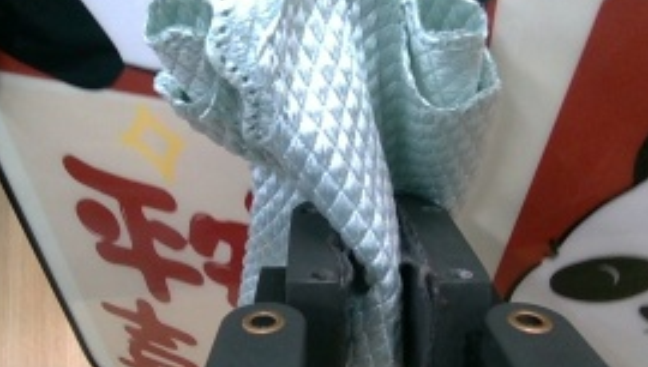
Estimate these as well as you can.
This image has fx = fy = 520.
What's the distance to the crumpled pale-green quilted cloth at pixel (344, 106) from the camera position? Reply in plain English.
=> That's 8.0 centimetres.
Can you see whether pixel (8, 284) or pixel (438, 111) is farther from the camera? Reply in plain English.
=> Pixel (8, 284) sits farther back.
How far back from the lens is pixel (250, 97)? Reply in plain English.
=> Pixel (250, 97) sits about 7.9 centimetres away.
